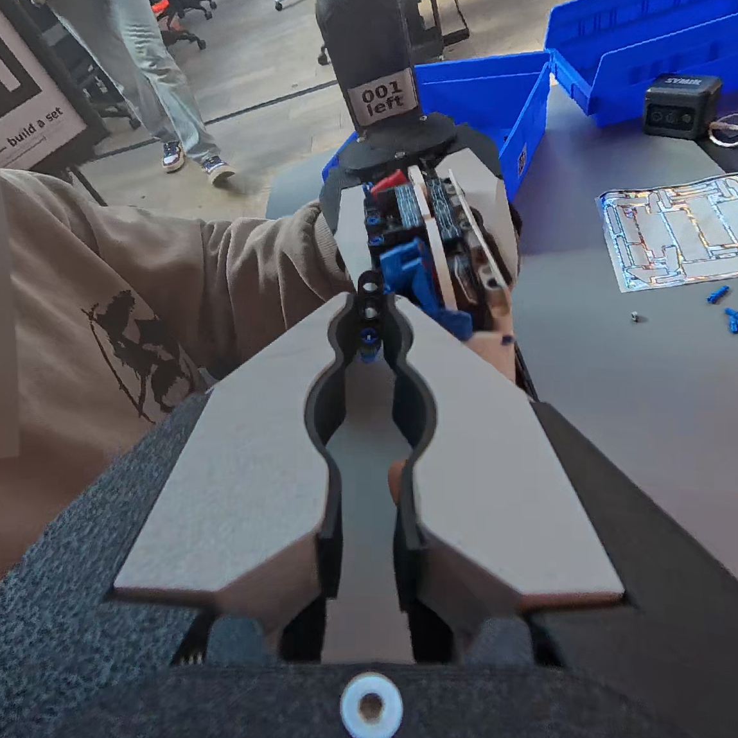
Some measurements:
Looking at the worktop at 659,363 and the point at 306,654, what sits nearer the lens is the point at 306,654.
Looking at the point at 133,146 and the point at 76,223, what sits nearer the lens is the point at 76,223.
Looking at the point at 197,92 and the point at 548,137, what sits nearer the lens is the point at 548,137.
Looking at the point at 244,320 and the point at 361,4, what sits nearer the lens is the point at 361,4.
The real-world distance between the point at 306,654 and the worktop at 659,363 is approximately 0.362 m.
